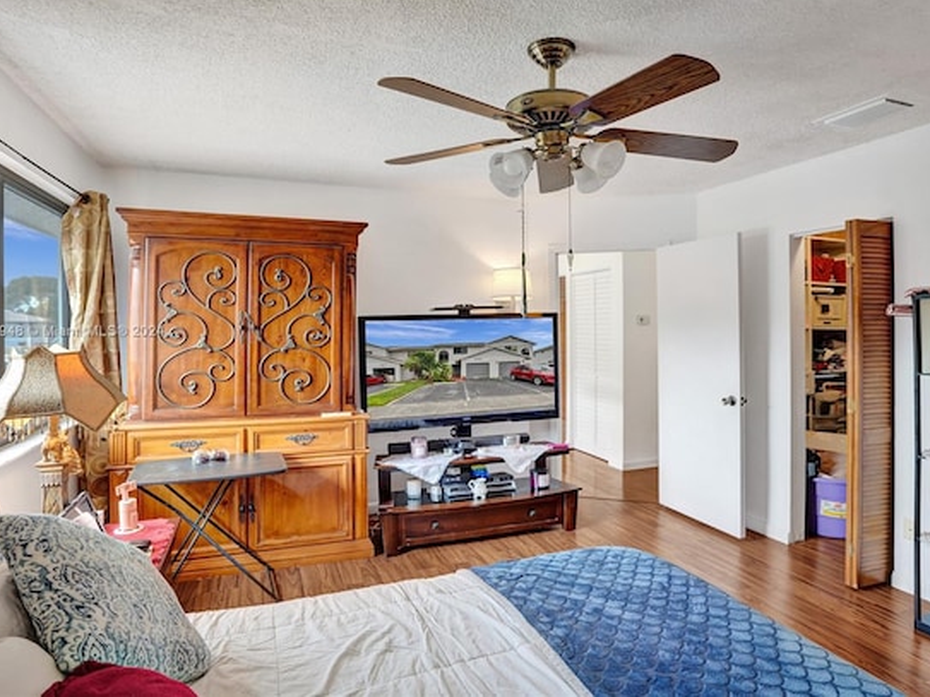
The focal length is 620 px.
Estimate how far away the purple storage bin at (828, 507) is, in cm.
397.9
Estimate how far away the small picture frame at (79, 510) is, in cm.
229.1
